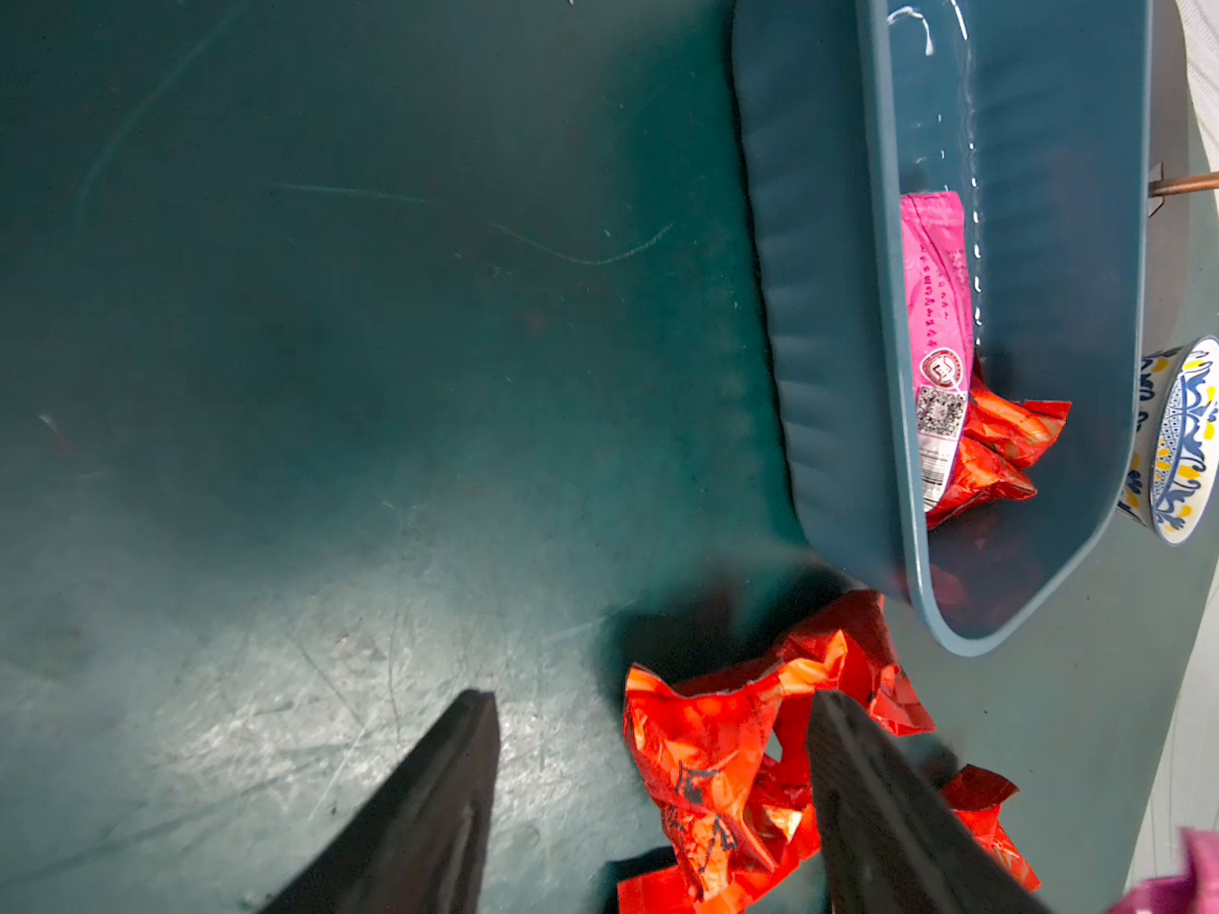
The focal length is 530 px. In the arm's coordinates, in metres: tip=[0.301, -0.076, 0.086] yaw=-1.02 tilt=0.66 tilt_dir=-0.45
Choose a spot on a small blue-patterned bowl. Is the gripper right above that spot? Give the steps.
Small blue-patterned bowl: at (1189, 427)
Going straight down, the gripper lands at: (520, 581)
Error right in the picture ~ 0.441 m
Error up in the picture ~ 0.014 m
Picture right, in the arm's axes = (cos(yaw), sin(yaw)) = (cos(-1.02), sin(-1.02)) = (0.523, -0.852)
Picture up, in the arm's axes = (-sin(yaw), cos(yaw)) = (0.852, 0.523)
Move = error right * picture right + error up * picture up = 0.441 * (0.523, -0.852) + 0.014 * (0.852, 0.523) = (0.243, -0.368) m
New position = tip + move = (0.301, -0.076) + (0.243, -0.368) = (0.544, -0.444) m
Distance to move = sqrt(0.243**2 + (-0.368)**2) = 0.441 m
Lined up (within 0.02 m)? 0.441 >= 0.02, so no
